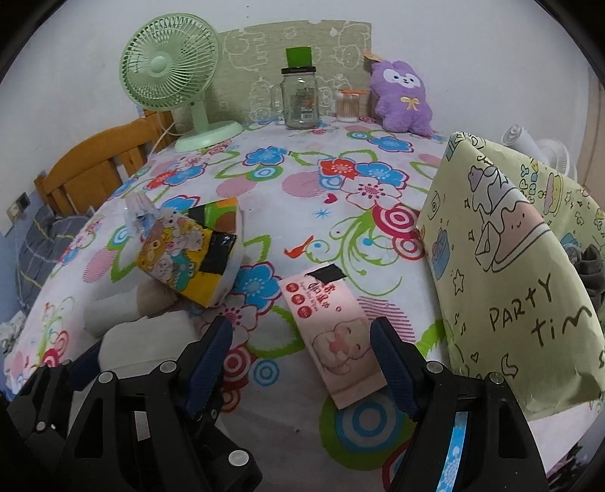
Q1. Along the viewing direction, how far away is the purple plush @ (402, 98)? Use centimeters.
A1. 37.0 centimeters

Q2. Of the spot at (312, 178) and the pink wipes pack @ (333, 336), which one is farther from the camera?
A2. The spot at (312, 178)

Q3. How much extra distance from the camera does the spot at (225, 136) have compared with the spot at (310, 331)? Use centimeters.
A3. 30.6 centimeters

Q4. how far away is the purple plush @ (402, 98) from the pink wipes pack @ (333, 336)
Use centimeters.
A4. 49.4 centimeters

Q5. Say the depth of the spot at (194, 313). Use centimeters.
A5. 14.9 centimeters

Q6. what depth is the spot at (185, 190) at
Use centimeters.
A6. 28.4 centimeters

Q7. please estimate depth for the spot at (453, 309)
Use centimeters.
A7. 10.9 centimeters

